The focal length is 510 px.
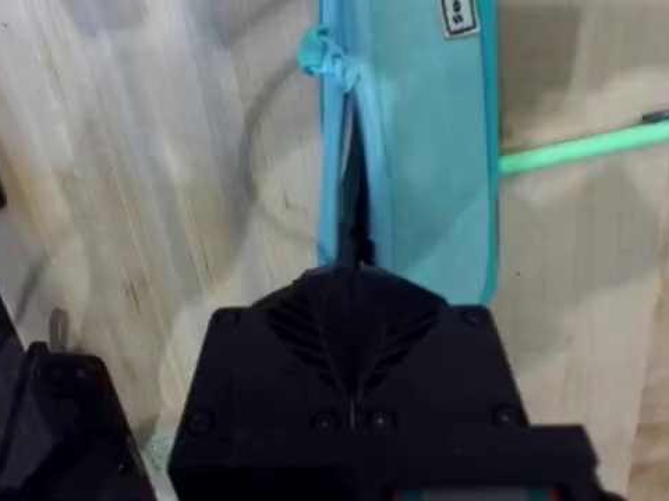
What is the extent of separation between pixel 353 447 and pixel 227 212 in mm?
240

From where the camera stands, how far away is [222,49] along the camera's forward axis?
27.8cm

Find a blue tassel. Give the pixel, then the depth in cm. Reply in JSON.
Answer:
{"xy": [314, 57], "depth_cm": 18.3}

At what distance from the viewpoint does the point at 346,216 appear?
8.15 inches

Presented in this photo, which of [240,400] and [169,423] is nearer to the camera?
[240,400]

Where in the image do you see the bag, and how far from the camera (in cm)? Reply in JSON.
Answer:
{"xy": [431, 155], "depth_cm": 20.3}

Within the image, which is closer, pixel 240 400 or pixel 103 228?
pixel 240 400

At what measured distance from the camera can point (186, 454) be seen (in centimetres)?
10.5

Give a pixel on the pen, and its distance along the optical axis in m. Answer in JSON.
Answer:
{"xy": [608, 139], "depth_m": 0.252}

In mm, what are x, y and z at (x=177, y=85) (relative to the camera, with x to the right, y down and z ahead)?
(-89, -95, 292)

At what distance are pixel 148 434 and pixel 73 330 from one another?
109 mm

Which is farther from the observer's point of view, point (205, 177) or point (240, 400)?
point (205, 177)

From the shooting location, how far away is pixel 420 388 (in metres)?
0.122

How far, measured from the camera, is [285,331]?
14.7 cm

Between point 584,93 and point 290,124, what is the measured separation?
0.154m

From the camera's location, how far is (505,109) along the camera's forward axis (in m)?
0.260

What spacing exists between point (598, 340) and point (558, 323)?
27mm

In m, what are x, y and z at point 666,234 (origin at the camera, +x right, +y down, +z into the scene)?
(0.179, -0.009, 0.270)

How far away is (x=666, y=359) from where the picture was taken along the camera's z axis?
30.2 cm

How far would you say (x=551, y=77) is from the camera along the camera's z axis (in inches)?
9.80

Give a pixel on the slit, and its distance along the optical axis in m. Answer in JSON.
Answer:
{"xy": [349, 181], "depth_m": 0.203}
